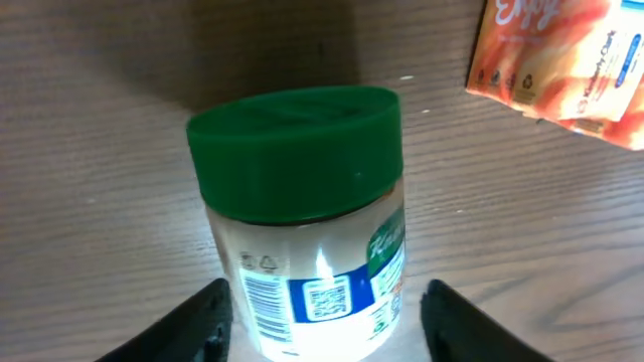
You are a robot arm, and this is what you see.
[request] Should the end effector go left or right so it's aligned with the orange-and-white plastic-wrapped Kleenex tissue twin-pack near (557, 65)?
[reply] Right.
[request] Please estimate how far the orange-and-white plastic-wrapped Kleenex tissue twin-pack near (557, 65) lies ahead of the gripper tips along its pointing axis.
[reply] 1.2in.
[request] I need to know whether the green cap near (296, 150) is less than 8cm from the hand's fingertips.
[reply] Yep.
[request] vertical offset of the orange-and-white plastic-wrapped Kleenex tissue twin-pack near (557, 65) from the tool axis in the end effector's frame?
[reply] 2.4in up.
